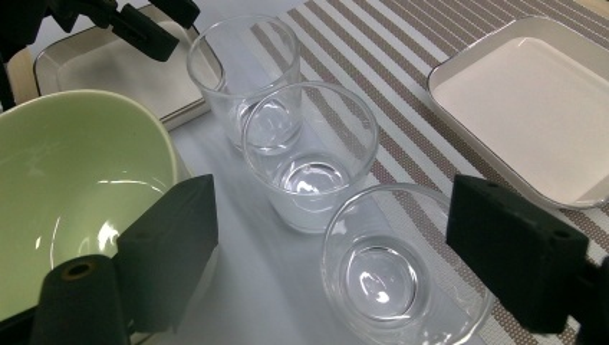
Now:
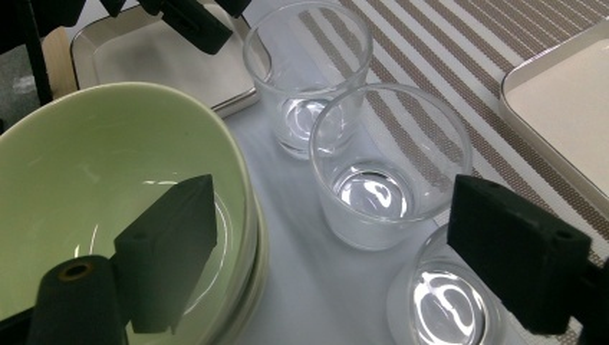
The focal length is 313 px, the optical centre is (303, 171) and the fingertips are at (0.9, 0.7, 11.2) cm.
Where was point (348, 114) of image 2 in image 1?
[291, 113]
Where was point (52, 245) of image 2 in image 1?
[14, 241]
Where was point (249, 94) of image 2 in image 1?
[203, 100]
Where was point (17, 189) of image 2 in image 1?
out of view
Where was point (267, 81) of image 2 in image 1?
[220, 88]
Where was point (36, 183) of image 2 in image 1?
out of view
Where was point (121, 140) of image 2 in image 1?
[75, 143]
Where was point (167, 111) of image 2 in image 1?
[113, 113]
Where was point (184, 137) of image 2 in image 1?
[132, 136]
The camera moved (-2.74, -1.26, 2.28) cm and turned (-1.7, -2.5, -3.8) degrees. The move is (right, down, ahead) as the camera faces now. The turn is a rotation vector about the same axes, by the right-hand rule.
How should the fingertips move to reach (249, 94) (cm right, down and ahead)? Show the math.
Match in image 1: (203, 100)
Lens distortion: small
With the camera's turn undone = (203, 100) rotated by (1.7, 2.5, 3.8) degrees = (222, 85)
Disparity in x = 222 − 249 = -27 px
Pixels from centre = 222 − 303 = -81 px
Depth = (focal length × move right − pixels from centre × move ahead) ÷ disparity = (313 × (-2.74) − (-81) × 2.28) ÷ (-27) = (-857.62 − (-184.68)) ÷ (-27) = -672.94 ÷ (-27) = 24.9 cm
Right of the camera = (x − centre x) × depth ÷ focal length = (249 − 303) × 24.9 ÷ 313 = -4.3 cm
Down from the camera = (y − centre y) × depth ÷ focal length = (94 − 171) × 24.9 ÷ 313 = -6.1 cm
Offset = (right, down, depth) − fingertips = (-4.3, -6.1, 24.9) − (0.9, 0.7, 11.2) = (-5.2, -6.8, 13.7) cm
Between the fingers? no
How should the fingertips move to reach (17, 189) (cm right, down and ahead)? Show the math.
Match in image 1: out of view, so can't triangulate
Depth ≈ 14.1 cm
Right of the camera = (x − centre x) × depth ÷ focal length = (17 − 303) × 14.1 ÷ 313 = -12.9 cm
Down from the camera = (y − centre y) × depth ÷ focal length = (189 − 171) × 14.1 ÷ 313 = 0.8 cm
Offset = (right, down, depth) − fingertips = (-12.9, 0.8, 14.1) − (0.9, 0.7, 11.2) = (-13.8, 0.1, 2.9) cm
Between the fingers? no
